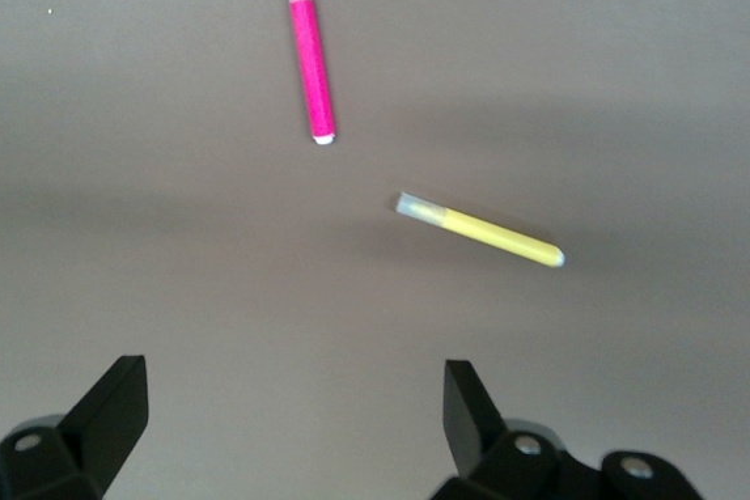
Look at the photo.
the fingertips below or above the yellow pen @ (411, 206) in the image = Below.
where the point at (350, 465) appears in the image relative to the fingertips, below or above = Below.
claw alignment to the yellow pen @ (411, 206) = 0.07 m to the right, 0.02 m up.
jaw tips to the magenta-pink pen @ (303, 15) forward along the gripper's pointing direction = 0.19 m.
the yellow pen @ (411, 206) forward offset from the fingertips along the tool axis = 0.22 m.
